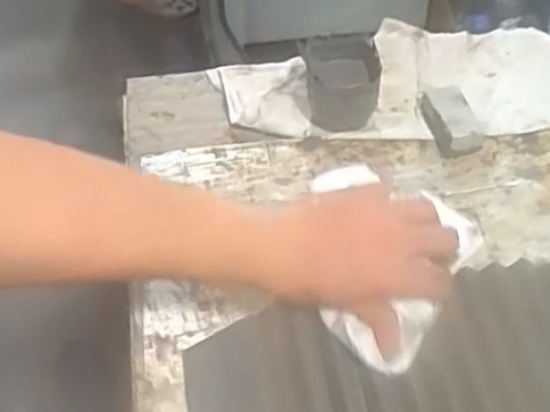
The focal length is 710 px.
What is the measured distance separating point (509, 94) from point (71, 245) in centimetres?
48.7

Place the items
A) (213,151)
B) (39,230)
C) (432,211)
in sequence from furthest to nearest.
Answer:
1. (213,151)
2. (432,211)
3. (39,230)

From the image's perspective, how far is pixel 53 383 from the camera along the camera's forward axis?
1.653 m

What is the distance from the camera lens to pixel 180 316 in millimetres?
536

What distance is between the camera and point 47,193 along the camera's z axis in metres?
0.347

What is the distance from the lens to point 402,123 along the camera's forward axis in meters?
0.665

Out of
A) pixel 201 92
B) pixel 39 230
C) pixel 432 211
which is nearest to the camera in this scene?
pixel 39 230

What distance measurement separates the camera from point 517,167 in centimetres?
63.1

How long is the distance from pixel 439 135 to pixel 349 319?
0.256 metres

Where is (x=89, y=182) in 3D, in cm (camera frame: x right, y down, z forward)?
(-8.9, -1.0, 36.1)

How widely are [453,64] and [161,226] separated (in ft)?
1.487

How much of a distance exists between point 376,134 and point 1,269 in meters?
0.395

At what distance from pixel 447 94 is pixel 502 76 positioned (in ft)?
0.288

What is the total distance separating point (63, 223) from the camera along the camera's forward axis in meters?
0.347

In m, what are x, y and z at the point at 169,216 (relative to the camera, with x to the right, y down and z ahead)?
(-0.053, 0.007, 0.373)

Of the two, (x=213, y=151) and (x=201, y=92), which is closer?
(x=213, y=151)

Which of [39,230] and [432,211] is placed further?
[432,211]

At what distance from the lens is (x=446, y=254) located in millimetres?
439

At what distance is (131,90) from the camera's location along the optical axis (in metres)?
0.733

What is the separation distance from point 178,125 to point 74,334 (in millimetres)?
1114

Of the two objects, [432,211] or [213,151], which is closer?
[432,211]

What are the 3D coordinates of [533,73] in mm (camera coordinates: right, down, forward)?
(253, -127, 695)

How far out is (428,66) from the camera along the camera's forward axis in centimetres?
72.7
